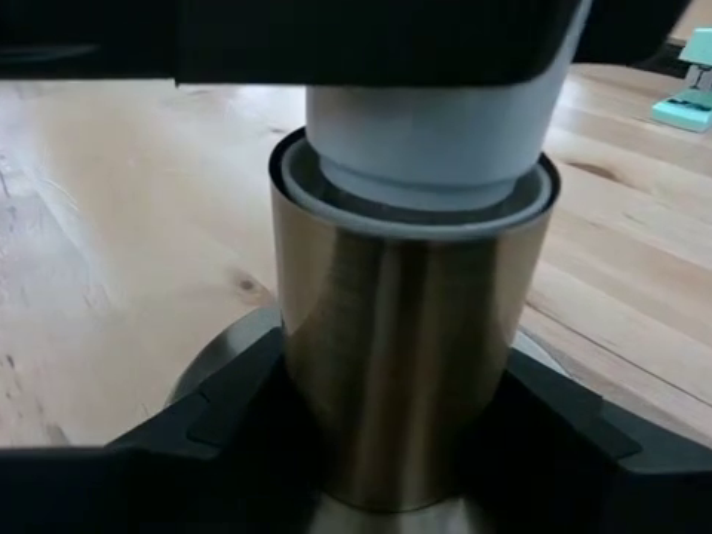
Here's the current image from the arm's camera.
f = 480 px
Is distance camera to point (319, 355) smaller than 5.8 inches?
yes

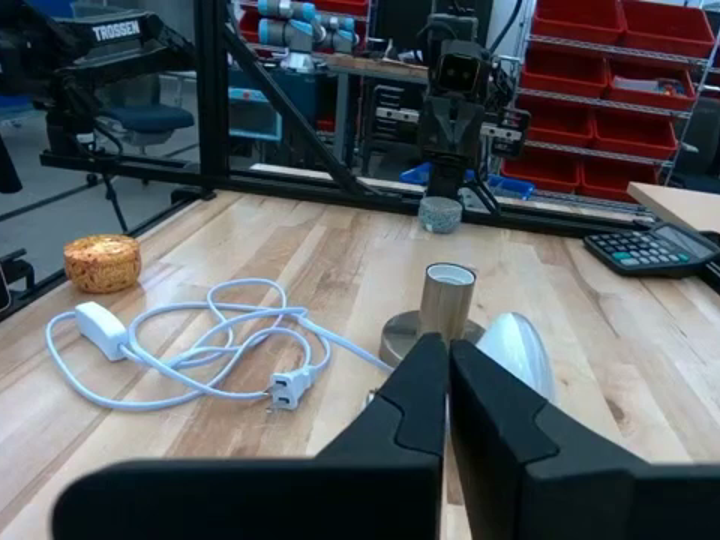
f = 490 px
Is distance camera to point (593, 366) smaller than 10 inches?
no

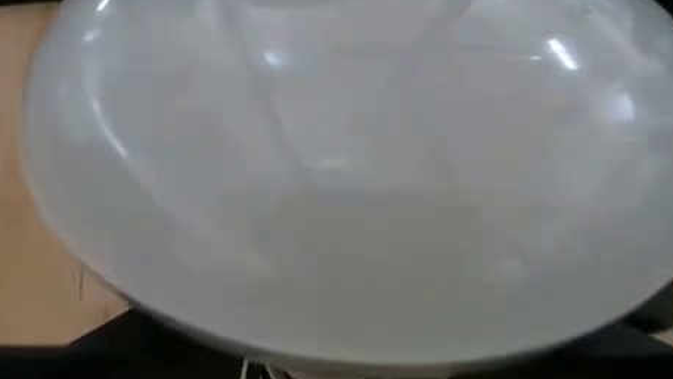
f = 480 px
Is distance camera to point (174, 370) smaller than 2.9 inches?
yes

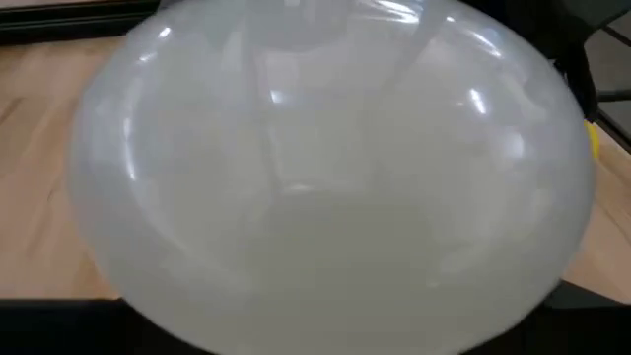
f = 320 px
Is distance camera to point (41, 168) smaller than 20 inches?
yes

